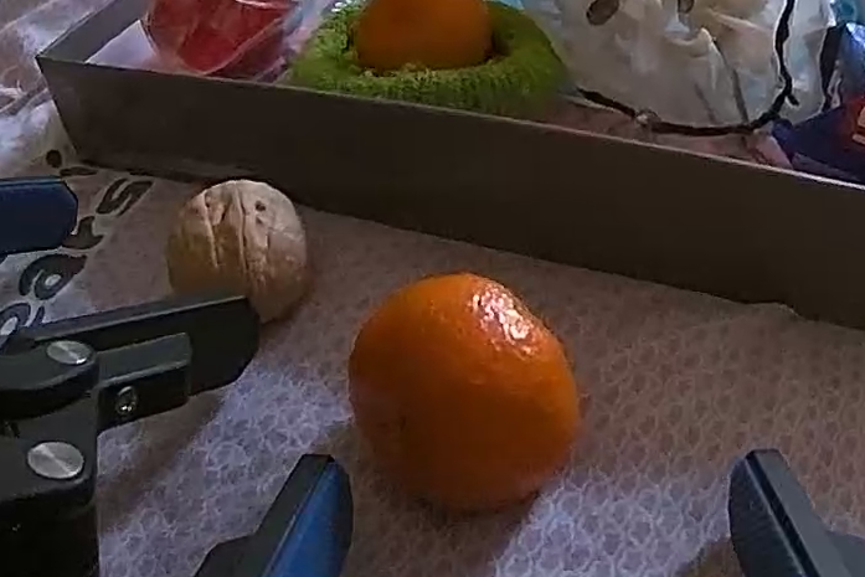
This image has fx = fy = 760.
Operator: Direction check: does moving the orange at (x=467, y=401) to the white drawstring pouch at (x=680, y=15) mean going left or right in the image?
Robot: right
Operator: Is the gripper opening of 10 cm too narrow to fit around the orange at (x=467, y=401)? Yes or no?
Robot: No
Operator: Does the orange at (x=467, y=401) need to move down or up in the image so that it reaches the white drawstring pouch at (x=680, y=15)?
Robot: up
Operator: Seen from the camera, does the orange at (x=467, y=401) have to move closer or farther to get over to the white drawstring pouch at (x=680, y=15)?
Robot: farther
